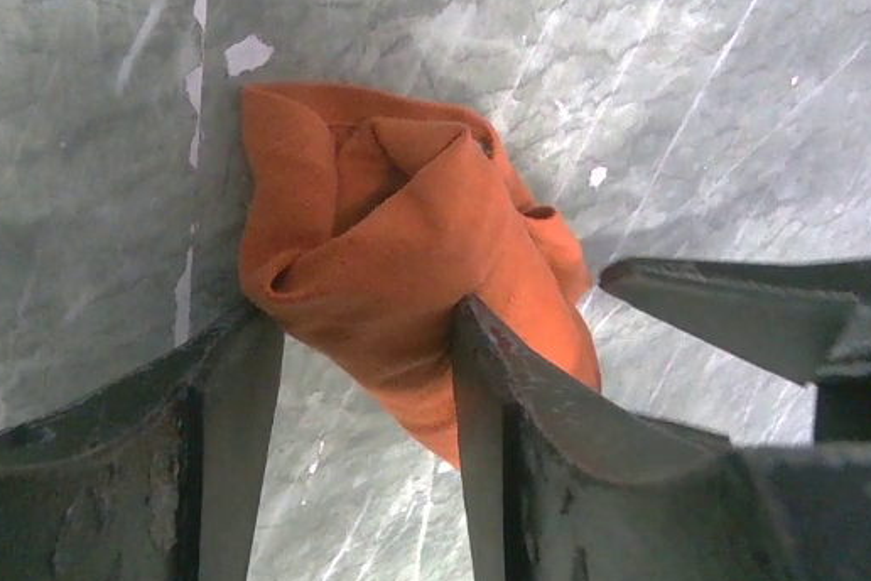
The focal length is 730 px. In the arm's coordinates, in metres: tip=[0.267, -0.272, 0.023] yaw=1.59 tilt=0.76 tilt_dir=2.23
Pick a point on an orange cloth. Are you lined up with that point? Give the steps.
Orange cloth: pixel (400, 223)
Going straight down, the gripper lands at: (361, 301)
Gap right in the image ≈ -0.002 m
Gap up in the image ≈ 0.024 m
Image right, in the arm's axes = (cos(yaw), sin(yaw)) = (cos(1.59), sin(1.59)) = (-0.019, 1.000)
Image up, in the arm's axes = (-sin(yaw), cos(yaw)) = (-1.000, -0.019)
Move = gap right × image right + gap up × image up = -0.002 × (-0.019, 1.000) + 0.024 × (-1.000, -0.019) = (-0.024, -0.002) m
New position = tip + move = (0.267, -0.272) + (-0.024, -0.002) = (0.243, -0.274) m
Distance to move = √((-0.024)² + (-0.002)²) = 0.024 m
Lined up (within 0.02 m)? 0.024 ≥ 0.02, so no
